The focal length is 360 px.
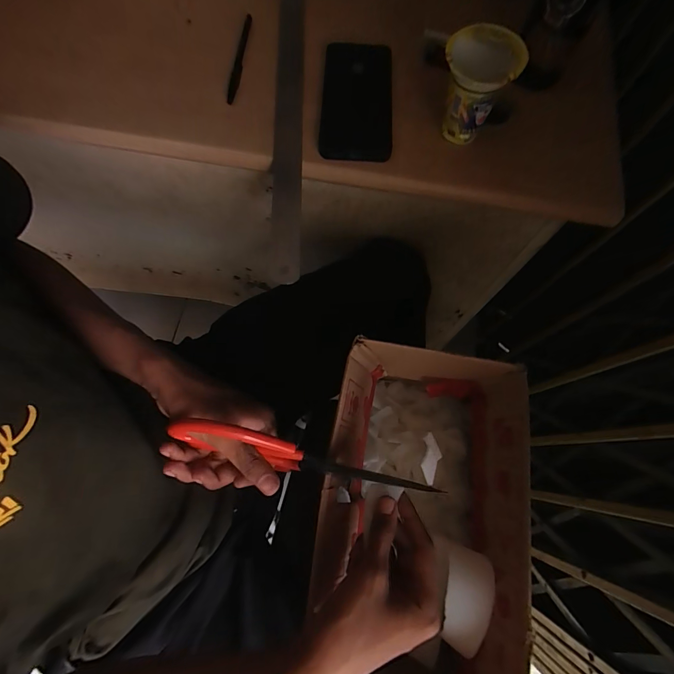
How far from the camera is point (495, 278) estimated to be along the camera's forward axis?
56.7cm

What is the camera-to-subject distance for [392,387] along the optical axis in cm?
48.6

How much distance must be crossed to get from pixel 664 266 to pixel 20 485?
0.698 meters

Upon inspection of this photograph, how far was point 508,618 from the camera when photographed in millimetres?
297

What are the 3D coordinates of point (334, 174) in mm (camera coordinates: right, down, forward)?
(-3, -177, 394)

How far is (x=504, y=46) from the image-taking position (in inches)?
12.55

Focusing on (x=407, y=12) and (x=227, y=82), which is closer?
(x=227, y=82)

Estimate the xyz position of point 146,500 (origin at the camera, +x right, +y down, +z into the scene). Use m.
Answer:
(-0.168, 0.145, 0.320)

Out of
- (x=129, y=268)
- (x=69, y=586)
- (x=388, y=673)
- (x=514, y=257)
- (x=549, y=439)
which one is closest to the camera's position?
(x=69, y=586)

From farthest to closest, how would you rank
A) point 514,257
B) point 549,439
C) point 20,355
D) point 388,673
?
1. point 549,439
2. point 514,257
3. point 388,673
4. point 20,355

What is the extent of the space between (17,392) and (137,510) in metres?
0.170

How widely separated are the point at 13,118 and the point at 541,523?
0.987m

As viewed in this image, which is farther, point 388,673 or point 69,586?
point 388,673

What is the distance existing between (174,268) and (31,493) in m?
0.671

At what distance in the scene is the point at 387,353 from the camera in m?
0.366

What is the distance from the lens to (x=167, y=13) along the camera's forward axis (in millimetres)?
454

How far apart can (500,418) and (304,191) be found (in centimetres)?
34.7

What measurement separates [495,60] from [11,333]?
1.382 feet

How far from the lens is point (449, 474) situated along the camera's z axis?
0.435 metres

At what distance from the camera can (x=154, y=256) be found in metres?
0.764

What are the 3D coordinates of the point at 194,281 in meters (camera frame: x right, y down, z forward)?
(-0.338, -0.131, 0.857)

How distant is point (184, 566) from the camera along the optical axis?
1.316ft

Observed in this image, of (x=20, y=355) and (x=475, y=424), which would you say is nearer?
(x=20, y=355)
